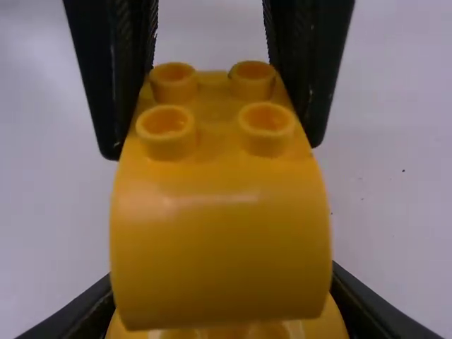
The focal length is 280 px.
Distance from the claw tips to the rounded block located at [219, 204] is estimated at 5.9 cm.
